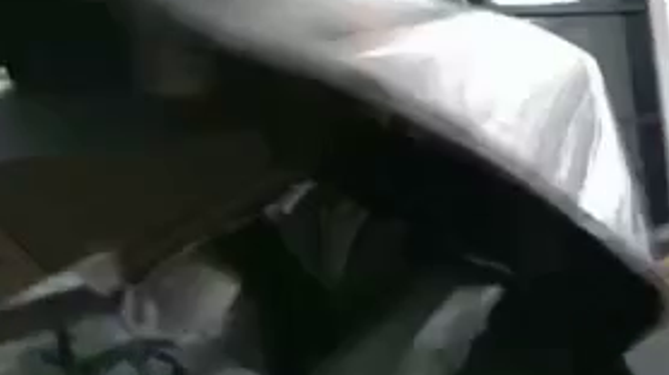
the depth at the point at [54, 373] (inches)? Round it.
137 in
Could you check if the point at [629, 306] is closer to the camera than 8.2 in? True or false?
True
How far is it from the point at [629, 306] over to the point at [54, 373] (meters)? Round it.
3.65 m
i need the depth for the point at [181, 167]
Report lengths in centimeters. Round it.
11 cm
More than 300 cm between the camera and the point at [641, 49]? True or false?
True
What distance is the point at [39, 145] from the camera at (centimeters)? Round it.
10 cm
